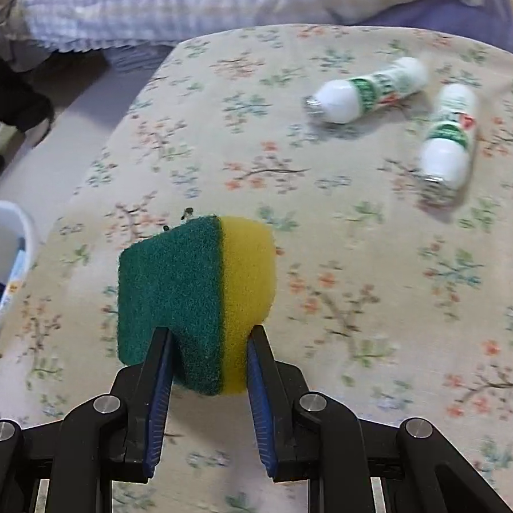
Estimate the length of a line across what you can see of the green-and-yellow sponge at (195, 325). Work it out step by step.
Physical span ≈ 5.9 cm
Endpoints: (194, 389), (198, 218)
Span in pixels = √((198 - 194)² + (389 - 218)²) = 171 px
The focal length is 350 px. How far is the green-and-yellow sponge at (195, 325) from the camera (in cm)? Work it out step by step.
Depth = focal length × physical span / span in pixels = 350 × 5.9 / 171 = 12.1 cm
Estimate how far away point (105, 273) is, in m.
0.25
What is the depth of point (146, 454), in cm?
6.4
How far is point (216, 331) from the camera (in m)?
0.11
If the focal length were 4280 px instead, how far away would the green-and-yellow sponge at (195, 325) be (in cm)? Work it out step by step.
Depth = focal length × physical span / span in pixels = 4280 × 5.9 / 171 = 147.7 cm
